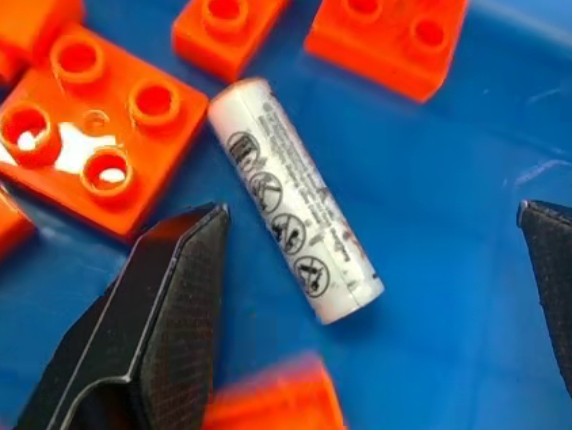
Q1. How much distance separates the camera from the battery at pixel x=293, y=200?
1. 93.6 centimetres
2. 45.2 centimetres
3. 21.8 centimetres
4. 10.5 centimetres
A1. 4. 10.5 centimetres

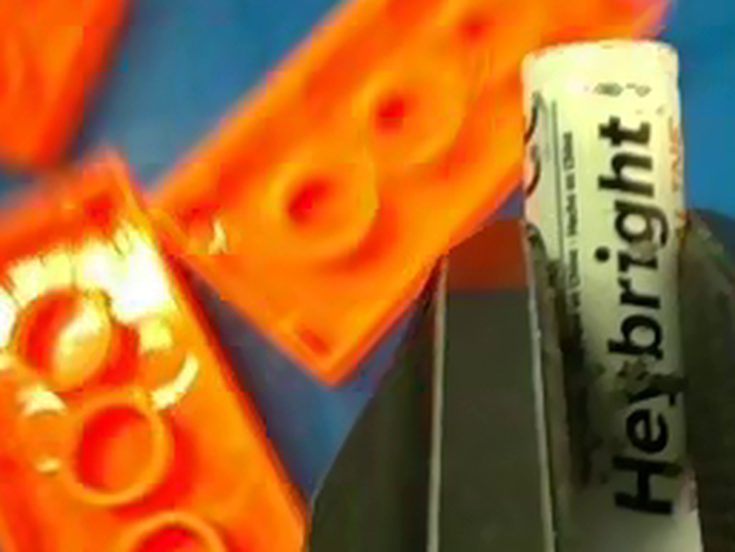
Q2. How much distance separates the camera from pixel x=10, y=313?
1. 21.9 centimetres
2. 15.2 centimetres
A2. 2. 15.2 centimetres

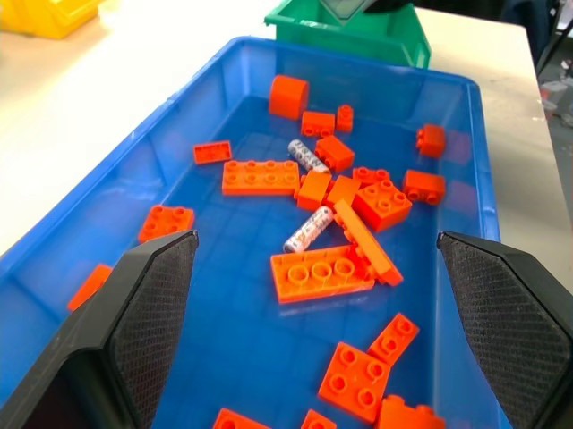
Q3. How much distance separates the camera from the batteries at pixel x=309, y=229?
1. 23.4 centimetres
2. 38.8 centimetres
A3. 1. 23.4 centimetres

